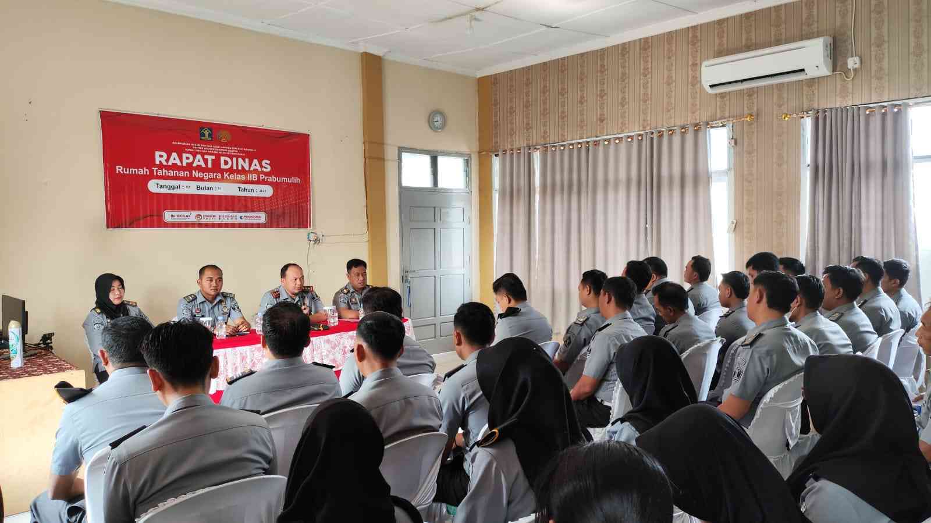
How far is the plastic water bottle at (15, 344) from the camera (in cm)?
363.5
